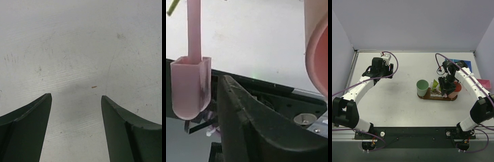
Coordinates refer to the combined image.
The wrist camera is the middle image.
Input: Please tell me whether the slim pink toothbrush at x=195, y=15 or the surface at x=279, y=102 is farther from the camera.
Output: The surface at x=279, y=102 is farther.
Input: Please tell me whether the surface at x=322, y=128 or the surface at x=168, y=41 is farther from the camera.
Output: The surface at x=322, y=128 is farther.
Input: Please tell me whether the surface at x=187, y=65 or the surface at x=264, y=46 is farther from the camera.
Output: The surface at x=264, y=46 is farther.
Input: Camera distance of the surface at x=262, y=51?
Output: The surface at x=262, y=51 sits about 35.0 centimeters away.
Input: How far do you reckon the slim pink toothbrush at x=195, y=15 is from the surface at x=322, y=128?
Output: It comes to 37.9 centimeters.
